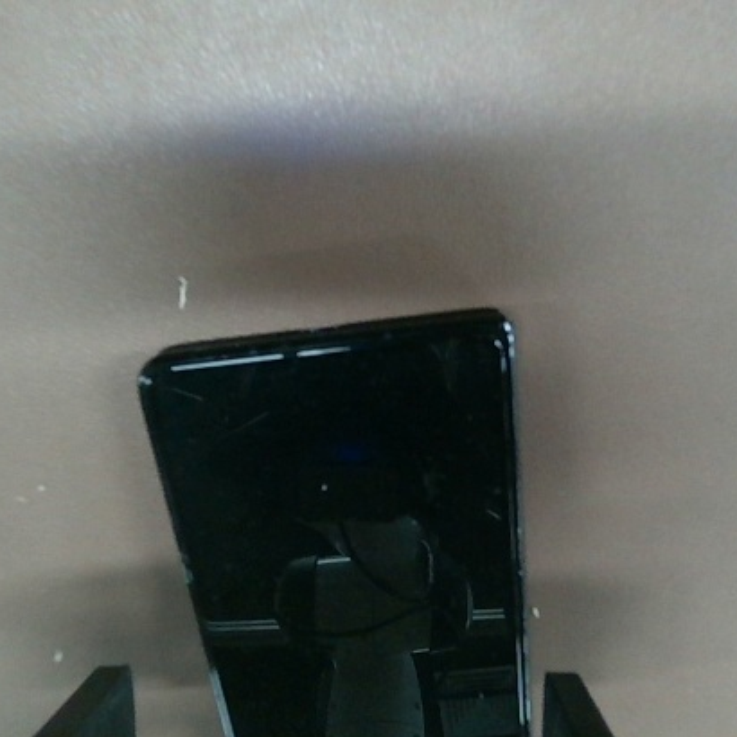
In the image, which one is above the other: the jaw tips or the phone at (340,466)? the phone at (340,466)
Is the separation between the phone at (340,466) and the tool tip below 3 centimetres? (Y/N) N
